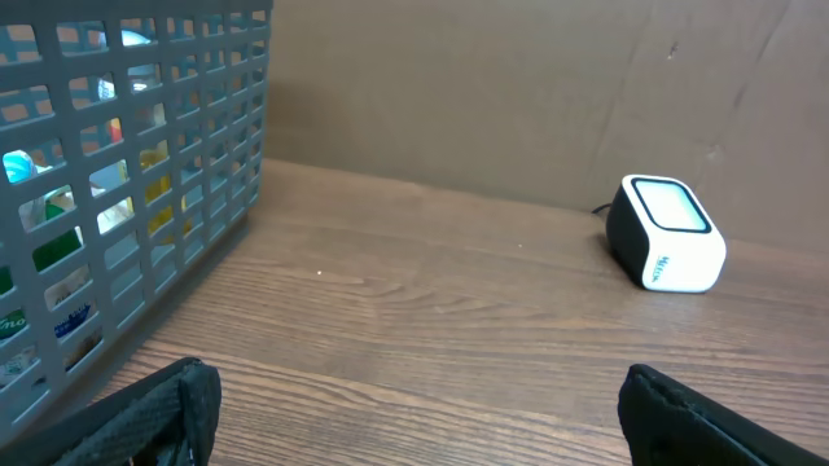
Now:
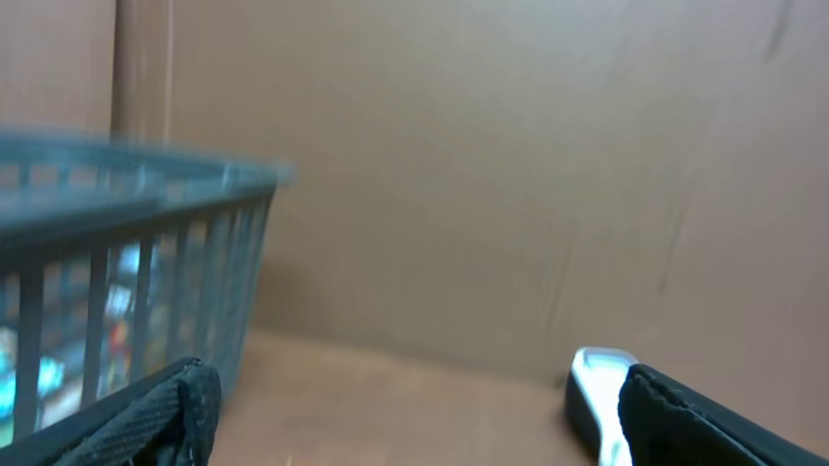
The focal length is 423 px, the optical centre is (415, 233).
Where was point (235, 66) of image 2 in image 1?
out of view
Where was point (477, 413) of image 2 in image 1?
[509, 235]
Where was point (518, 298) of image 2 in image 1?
[562, 116]
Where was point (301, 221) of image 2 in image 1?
[310, 27]
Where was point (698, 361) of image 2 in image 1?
[759, 188]
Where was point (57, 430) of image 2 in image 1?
on the gripper
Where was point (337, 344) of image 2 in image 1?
[359, 172]
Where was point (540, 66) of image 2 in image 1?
out of view
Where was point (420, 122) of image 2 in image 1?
out of view
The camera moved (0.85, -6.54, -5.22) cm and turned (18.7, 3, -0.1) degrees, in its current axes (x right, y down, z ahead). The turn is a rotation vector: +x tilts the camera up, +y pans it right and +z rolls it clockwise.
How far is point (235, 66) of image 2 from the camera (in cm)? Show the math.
Match in image 1: out of view, so can't triangulate
Depth ≈ 64.5 cm
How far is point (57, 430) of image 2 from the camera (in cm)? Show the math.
Match in image 1: it moves with the camera, so can't triangulate
Depth ≈ 6.1 cm
